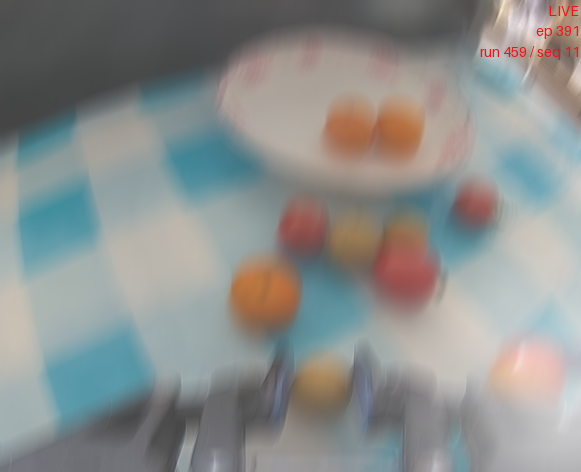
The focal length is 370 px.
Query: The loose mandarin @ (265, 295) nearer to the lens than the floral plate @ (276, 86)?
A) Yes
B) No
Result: A
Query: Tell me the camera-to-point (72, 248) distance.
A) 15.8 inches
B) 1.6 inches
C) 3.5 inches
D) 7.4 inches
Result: D
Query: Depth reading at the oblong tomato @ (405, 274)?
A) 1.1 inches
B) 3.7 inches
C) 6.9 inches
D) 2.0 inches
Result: C
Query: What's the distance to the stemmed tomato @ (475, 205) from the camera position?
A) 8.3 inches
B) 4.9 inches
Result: A
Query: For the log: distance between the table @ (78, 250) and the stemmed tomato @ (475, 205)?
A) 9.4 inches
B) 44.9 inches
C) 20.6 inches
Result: A
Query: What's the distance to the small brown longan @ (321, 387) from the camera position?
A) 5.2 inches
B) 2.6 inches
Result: A
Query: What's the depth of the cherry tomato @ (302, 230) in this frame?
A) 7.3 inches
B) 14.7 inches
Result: A
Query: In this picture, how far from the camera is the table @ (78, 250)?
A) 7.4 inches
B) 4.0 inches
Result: A
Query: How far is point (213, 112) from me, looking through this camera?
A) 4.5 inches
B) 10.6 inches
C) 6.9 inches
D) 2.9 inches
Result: B
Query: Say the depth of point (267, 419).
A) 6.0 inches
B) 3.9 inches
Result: B
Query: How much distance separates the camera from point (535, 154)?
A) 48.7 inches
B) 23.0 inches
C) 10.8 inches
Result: C
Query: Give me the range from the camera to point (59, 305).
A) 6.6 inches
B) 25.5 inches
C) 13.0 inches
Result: A
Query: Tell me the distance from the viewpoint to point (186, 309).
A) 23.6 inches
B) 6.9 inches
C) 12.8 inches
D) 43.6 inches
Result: B
